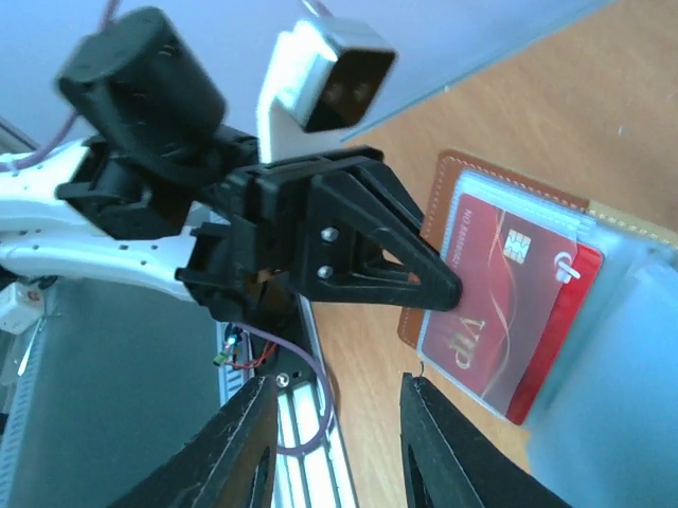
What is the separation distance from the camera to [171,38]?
202 mm

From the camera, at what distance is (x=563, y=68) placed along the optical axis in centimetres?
52.3

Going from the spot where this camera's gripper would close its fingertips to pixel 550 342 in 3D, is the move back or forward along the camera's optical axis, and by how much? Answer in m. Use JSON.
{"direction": "forward", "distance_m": 0.049}

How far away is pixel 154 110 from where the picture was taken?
0.20 meters

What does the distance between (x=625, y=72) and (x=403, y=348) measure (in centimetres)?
41.3

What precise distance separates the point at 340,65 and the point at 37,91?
1.884 feet

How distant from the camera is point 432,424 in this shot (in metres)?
0.07

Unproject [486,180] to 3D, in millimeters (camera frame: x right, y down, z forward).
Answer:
(54, -25, 149)

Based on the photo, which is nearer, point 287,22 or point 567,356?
point 567,356

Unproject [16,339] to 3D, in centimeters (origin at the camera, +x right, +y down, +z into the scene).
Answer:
(-55.2, 15.2, 71.1)

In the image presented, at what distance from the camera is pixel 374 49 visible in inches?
6.59

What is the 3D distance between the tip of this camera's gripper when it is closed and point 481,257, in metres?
0.09

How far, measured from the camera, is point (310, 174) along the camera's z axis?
0.618 feet

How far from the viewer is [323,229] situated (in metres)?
0.19

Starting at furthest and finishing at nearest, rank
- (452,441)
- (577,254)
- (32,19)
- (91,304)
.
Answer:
(91,304), (32,19), (577,254), (452,441)

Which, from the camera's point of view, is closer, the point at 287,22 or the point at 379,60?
the point at 379,60

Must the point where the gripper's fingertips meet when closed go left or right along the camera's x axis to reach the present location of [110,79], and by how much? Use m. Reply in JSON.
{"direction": "left", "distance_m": 0.103}

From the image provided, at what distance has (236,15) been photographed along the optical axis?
531mm

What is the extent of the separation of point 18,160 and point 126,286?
38.4cm

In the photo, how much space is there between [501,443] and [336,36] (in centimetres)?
33.8

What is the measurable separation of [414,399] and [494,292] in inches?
3.49

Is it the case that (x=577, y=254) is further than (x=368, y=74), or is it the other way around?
(x=368, y=74)

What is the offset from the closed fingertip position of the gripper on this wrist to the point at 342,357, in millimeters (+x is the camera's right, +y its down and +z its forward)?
(7, 80, 352)

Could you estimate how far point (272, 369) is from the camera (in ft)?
1.51

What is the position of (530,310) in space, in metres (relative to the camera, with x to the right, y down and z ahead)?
(0.069, 0.021, 0.147)

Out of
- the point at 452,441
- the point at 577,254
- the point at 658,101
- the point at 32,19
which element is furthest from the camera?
the point at 32,19

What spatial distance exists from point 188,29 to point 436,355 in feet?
1.74
